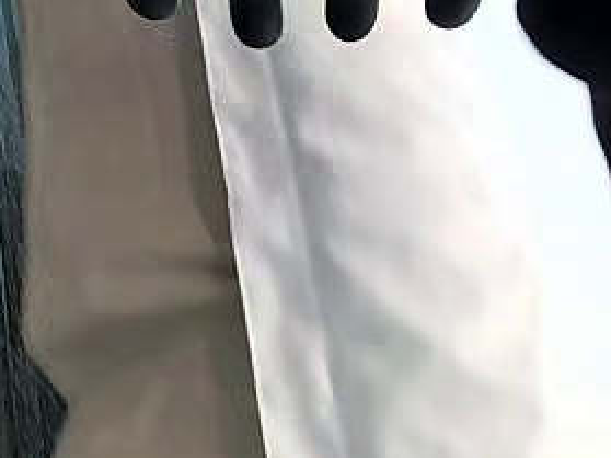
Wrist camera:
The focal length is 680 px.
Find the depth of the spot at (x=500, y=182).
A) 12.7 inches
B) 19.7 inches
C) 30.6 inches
A
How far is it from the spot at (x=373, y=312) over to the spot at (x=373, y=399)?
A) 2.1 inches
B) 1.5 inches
B
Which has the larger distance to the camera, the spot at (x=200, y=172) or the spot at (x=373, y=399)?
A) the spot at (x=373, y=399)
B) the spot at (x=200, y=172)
B
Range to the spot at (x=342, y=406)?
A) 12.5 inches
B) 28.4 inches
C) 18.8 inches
A
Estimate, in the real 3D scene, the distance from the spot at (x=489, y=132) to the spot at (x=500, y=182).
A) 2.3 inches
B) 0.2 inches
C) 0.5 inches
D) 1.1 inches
D
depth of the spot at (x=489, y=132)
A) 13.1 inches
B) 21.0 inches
A
